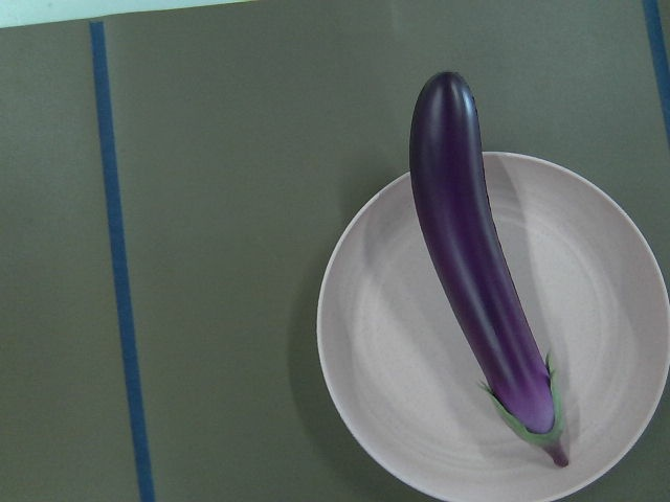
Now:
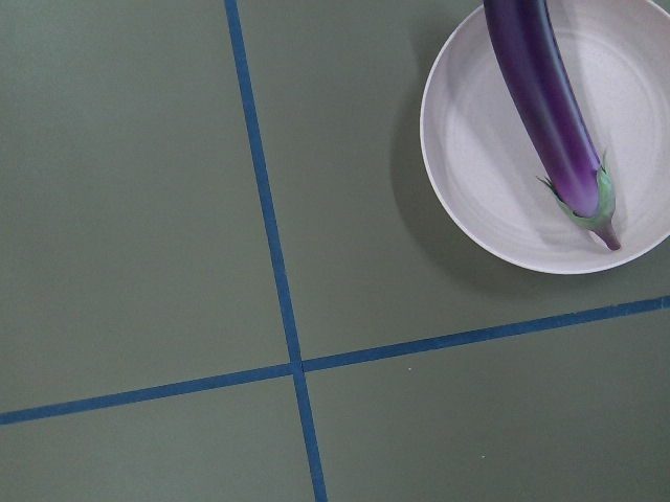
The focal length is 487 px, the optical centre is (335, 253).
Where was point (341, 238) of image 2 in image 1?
[220, 437]
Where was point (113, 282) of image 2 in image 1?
out of view
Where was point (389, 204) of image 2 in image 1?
[283, 397]
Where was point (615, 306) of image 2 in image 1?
out of view
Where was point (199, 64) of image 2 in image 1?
[64, 211]
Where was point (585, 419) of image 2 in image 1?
out of view
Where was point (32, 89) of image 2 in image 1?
out of view
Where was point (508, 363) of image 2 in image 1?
out of view
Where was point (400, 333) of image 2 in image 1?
out of view
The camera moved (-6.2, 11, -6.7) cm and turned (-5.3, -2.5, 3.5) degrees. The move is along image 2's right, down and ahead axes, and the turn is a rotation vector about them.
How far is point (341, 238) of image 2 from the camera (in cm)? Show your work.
Match in image 1: (220, 437)
Lens distortion: small
With the camera's turn undone = (220, 437) rotated by (5.3, 2.5, -3.5) degrees = (255, 392)
Shift in y = 392 - 238 = 154 px
Pixels from centre = 392 - 253 = 139 px
Depth = (focal length * move down - pixels from centre * move ahead) / shift = (487 * 11 - 139 * (-6.7)) / 154 = (5357 - (-931.3)) / 154 = 6288.3 / 154 = 40.8 cm
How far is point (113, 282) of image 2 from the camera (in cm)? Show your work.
Match in image 1: out of view, so can't triangulate
Estimated depth: about 41.6 cm
